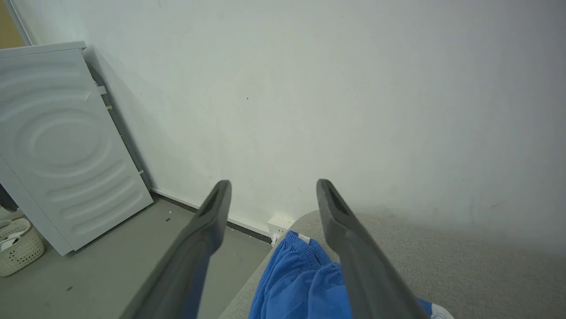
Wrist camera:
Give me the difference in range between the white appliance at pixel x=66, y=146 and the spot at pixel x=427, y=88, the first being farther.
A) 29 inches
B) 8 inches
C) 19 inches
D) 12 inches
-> C)
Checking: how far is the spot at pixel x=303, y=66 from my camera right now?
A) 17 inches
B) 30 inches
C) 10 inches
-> A)
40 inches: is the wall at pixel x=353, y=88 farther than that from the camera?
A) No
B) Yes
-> A)
